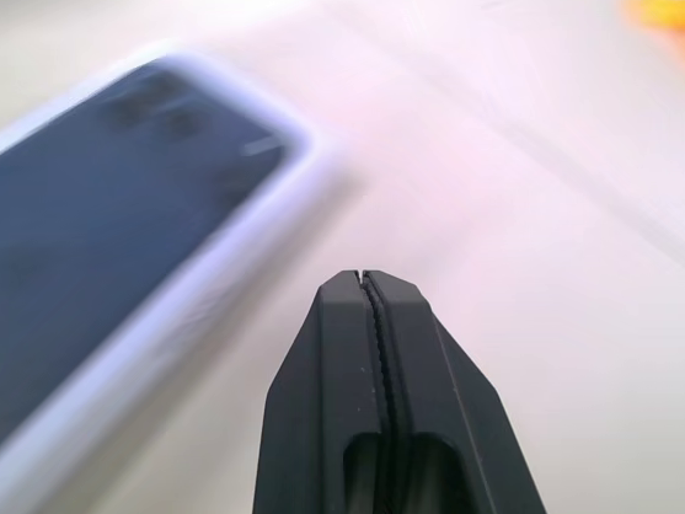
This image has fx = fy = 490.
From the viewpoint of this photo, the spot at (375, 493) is 6.2 centimeters away.
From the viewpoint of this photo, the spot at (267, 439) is 6.1 centimeters away.
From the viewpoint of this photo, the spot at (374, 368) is 6.8 centimeters away.
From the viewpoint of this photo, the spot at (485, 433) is 6.2 centimeters away.
